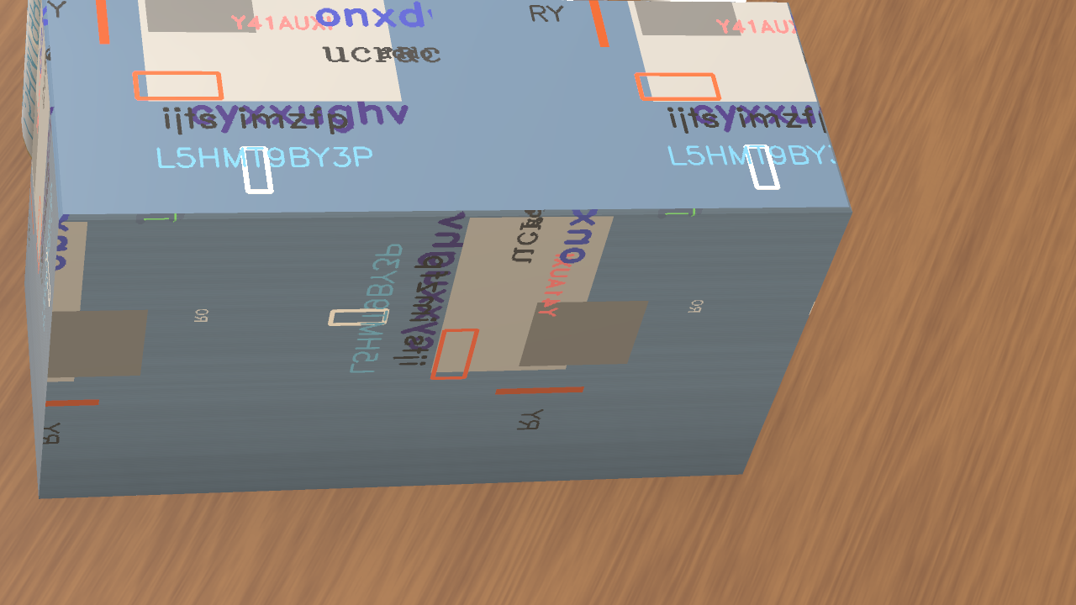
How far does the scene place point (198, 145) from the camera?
21.07 inches

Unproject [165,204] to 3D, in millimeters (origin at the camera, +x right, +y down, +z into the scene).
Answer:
(-72, -19, 524)

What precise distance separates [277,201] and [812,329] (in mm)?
179

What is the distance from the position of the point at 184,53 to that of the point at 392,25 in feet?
0.15

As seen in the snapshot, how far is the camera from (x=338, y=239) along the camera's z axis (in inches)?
21.12

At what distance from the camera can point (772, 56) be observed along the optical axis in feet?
1.90

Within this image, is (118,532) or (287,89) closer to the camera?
(287,89)

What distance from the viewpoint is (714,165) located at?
0.56 m

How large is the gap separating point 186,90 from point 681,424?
5.54 inches

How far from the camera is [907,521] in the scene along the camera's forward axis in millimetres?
631

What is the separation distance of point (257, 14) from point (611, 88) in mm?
75

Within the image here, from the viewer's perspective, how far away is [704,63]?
1.888 ft

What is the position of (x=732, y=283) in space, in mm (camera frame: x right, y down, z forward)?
(41, -4, 570)

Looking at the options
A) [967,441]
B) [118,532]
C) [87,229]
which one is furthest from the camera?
[967,441]

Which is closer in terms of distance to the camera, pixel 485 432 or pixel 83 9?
pixel 83 9

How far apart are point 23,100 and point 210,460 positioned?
109mm

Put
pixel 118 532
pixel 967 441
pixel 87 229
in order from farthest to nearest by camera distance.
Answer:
pixel 967 441
pixel 118 532
pixel 87 229

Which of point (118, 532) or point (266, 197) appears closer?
point (266, 197)

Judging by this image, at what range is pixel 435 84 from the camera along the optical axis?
557 mm

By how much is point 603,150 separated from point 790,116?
4.4 cm

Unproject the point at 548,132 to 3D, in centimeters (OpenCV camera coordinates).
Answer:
(0.2, -3.5, 55.5)

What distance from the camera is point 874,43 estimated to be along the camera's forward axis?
0.73 metres

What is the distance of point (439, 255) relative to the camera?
546mm
